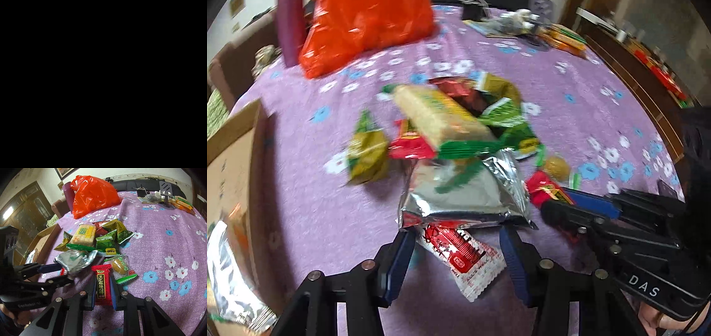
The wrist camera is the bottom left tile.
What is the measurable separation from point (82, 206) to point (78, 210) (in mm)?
31

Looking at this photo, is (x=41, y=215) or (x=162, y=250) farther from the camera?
(x=41, y=215)

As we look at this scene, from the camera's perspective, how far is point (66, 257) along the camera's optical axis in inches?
5.64

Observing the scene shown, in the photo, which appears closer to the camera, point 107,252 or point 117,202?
point 107,252

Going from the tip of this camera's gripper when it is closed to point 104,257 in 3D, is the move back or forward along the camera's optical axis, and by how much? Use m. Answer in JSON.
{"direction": "forward", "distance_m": 0.025}

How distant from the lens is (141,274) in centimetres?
11.5

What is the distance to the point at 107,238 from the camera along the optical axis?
0.14m

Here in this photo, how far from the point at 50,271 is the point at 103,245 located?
130 millimetres

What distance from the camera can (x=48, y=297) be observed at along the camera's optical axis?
0.07 metres

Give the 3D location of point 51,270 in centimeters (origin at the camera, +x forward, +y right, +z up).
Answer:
(15.0, -11.3, -3.0)

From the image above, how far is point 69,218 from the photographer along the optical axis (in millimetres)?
391

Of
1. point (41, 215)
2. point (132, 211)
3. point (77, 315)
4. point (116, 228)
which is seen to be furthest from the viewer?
point (41, 215)

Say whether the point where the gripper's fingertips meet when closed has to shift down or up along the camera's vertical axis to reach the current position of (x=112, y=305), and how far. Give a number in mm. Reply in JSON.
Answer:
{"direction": "down", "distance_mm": 36}

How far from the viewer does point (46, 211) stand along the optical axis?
2.20 m

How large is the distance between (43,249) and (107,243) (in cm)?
24.2

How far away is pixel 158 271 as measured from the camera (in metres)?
0.10

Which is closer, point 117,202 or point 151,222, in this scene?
point 151,222

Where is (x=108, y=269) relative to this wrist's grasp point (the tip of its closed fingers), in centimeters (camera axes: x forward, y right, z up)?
(-0.2, 0.9, 1.6)

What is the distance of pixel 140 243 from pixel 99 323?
16.4 centimetres

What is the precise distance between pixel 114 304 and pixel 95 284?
38 millimetres

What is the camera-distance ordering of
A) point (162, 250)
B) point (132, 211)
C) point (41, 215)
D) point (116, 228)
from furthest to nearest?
point (41, 215)
point (132, 211)
point (116, 228)
point (162, 250)

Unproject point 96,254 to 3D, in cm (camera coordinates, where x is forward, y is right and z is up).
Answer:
(14.9, -1.1, 0.5)

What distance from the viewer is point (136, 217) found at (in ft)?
0.66

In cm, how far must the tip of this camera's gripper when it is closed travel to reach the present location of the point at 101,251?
5.1

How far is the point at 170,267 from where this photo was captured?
3.90 inches

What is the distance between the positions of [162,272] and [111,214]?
0.25 meters

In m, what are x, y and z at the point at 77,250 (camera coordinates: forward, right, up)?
(0.148, -0.048, 0.012)
